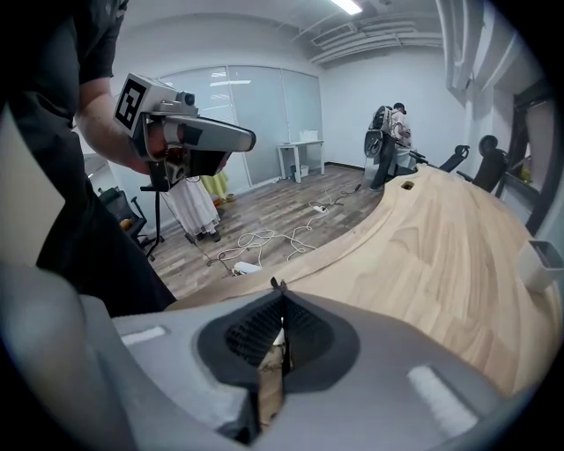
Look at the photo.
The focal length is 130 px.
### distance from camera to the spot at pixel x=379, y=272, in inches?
5.7 inches

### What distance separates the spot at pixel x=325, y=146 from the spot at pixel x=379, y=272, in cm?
417.7 centimeters

